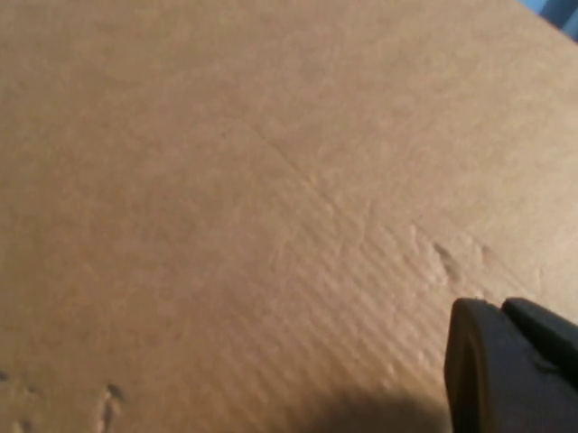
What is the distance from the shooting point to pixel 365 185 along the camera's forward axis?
15.9 centimetres

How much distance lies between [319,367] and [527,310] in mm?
45

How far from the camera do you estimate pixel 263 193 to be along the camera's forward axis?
0.482 feet

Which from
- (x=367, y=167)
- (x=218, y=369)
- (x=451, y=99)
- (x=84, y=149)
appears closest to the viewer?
(x=218, y=369)

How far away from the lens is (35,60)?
0.154m

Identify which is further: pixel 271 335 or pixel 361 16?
pixel 361 16

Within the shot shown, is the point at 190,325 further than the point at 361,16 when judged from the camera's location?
No

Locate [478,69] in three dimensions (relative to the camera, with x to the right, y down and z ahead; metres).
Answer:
(0.072, -0.058, 0.212)

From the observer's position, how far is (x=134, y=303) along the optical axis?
0.392 ft

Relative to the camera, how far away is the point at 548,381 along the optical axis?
8.4 centimetres

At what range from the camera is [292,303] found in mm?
130

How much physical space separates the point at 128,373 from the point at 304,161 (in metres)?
0.077

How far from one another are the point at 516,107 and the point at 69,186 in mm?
156

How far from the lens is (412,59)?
20.5 centimetres

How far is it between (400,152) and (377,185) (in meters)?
0.019

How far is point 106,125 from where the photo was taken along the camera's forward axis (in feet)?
0.480

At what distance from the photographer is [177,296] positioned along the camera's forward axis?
12.3cm

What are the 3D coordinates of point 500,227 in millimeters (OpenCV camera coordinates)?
(62, 2, 164)

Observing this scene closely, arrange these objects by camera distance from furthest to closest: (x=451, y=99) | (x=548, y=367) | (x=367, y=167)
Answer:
(x=451, y=99) > (x=367, y=167) > (x=548, y=367)

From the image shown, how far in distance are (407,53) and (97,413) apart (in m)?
0.163

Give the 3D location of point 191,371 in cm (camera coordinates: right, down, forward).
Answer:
(-2.1, 3.1, 11.4)

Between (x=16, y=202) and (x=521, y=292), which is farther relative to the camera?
(x=521, y=292)

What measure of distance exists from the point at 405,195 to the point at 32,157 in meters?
0.100
